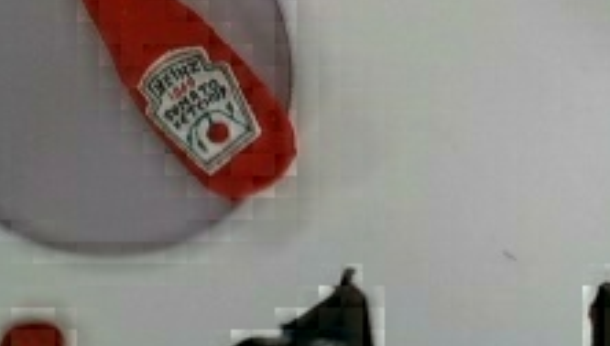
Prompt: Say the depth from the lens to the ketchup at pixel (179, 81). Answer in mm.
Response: 496 mm

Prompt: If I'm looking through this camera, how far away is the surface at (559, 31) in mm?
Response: 561 mm

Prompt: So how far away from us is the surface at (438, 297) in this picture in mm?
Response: 553 mm

